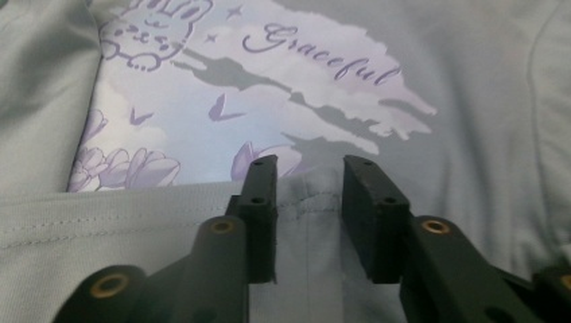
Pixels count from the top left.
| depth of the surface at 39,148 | 0.126 m. |
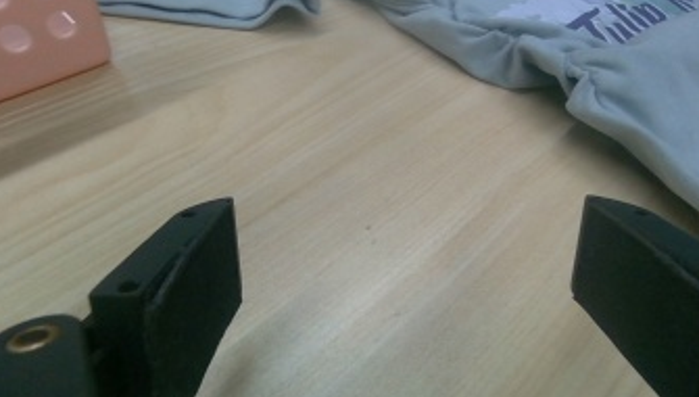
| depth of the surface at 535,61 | 0.183 m. |
